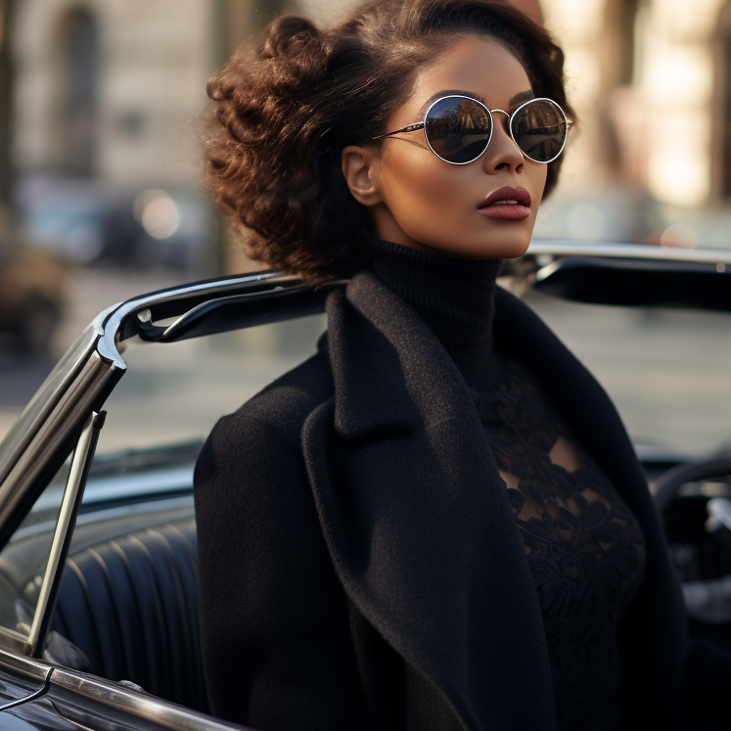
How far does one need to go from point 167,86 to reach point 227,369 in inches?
1209

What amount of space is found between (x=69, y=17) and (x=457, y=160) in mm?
36096

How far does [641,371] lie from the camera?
15.3 feet

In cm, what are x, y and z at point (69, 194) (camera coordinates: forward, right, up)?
(2559, -569, 330)

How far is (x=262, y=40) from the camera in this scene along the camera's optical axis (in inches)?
86.3

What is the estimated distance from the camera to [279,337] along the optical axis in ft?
9.33

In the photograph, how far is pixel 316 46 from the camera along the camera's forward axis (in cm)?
209

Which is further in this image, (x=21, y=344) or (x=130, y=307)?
(x=21, y=344)

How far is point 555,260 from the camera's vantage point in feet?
8.72

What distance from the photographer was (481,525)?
1790 millimetres

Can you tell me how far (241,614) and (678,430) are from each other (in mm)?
2431

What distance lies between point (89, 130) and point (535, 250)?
34602 millimetres

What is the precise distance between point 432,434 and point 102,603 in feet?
2.78

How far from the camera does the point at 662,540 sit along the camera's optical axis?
213cm

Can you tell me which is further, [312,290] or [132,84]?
[132,84]

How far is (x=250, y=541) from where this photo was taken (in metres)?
1.75

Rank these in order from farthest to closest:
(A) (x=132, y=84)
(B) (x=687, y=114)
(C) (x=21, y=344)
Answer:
1. (A) (x=132, y=84)
2. (B) (x=687, y=114)
3. (C) (x=21, y=344)

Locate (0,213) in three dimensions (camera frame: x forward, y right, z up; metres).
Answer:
(15.10, -4.14, 1.72)

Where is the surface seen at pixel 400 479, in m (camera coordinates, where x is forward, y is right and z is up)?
(1.78, 0.05, -0.15)

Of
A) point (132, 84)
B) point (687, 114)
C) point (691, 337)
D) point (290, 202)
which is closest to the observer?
point (290, 202)

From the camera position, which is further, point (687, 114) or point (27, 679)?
point (687, 114)

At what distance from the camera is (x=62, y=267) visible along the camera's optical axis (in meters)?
15.0

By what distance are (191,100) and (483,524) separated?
31272mm
